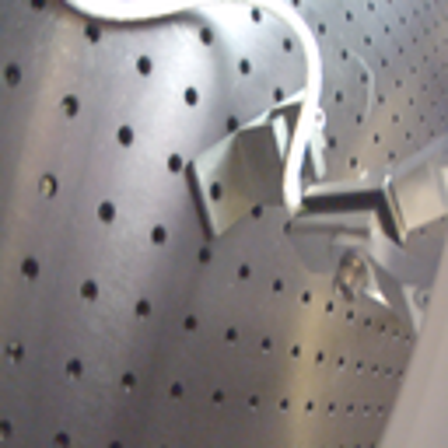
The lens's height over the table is 5.6 inches.
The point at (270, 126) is 1.0 inches above the table.
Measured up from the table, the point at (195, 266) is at 0.0 inches.
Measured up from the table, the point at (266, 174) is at 0.7 inches.
